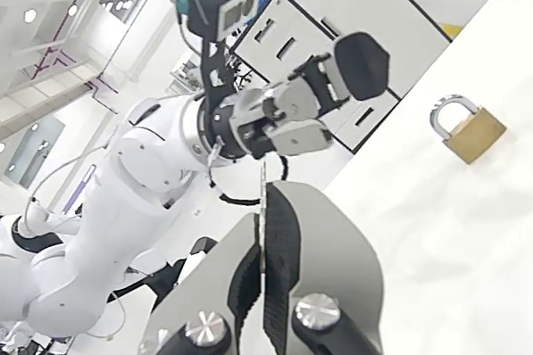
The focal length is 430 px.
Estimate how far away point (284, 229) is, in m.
0.11
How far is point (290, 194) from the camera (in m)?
0.12
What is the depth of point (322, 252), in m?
0.10
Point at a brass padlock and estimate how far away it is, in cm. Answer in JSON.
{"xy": [481, 129], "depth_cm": 35.7}
